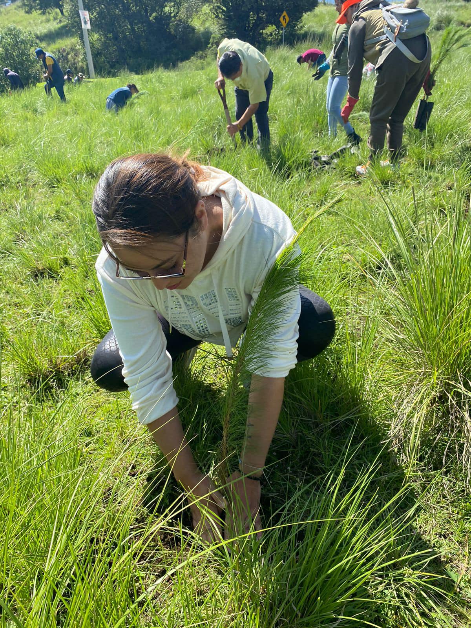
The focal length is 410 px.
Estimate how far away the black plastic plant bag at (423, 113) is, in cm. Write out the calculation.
Endpoints: (427, 100), (418, 130)
Real span: about 28.3 cm
Apparent span = sqrt((427 - 418)^2 + (130 - 100)^2) = 31 px
Distance from the camera = focal length * real span / apparent span = 410 * 28.3 / 31 = 374.3 cm
